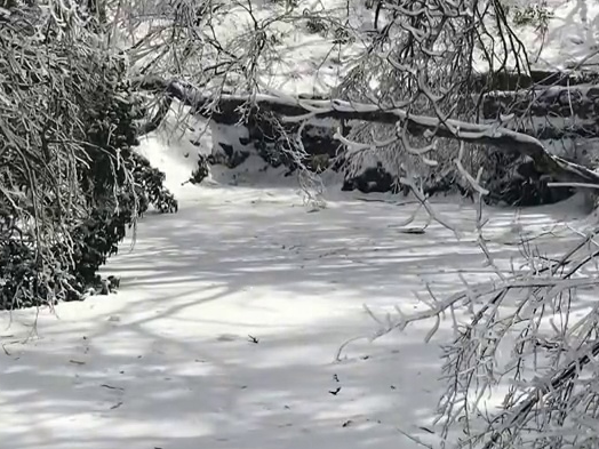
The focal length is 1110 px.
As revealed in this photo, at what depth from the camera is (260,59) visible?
344 inches

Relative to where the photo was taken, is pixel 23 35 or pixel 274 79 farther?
pixel 274 79

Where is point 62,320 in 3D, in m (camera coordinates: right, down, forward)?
(-1.50, 0.60, 7.03)

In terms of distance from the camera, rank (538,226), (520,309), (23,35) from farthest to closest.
1. (538,226)
2. (23,35)
3. (520,309)

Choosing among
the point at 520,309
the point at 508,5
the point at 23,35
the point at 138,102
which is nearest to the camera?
the point at 520,309

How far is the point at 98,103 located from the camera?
248 inches

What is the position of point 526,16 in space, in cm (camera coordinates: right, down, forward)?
(288, -265, 1409)

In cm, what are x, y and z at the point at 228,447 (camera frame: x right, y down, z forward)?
(-32, 99, 501)

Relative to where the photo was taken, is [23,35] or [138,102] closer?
[23,35]

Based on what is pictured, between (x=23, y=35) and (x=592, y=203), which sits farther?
(x=592, y=203)

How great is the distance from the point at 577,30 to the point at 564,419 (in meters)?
12.2

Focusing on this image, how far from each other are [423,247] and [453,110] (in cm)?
383

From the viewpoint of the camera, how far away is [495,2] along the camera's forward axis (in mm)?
5583

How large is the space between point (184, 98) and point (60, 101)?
1.18m

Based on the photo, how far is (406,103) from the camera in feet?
20.3

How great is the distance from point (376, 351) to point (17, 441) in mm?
2320

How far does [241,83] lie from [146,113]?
1.93 metres

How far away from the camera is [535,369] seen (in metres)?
4.07

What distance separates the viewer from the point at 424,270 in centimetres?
878

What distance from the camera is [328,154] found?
44.3 ft

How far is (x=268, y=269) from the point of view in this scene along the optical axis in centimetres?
890

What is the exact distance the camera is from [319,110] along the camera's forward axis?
4.54 metres

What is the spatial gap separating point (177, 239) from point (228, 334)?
11.2 feet
